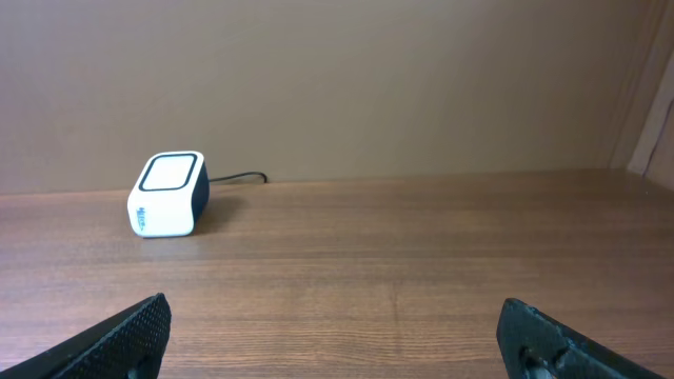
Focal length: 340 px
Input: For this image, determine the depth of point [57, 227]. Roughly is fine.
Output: That's 52 cm.
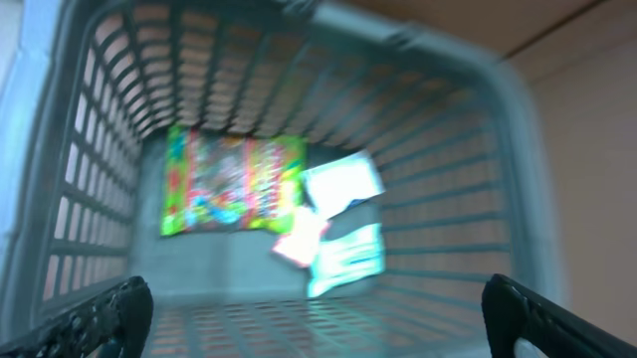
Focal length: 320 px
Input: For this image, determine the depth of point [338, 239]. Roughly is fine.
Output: That's 48 cm.
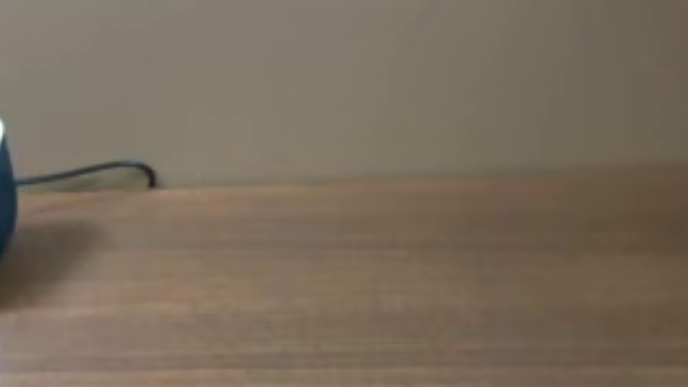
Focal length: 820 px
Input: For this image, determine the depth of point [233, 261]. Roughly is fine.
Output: That's 52 cm.
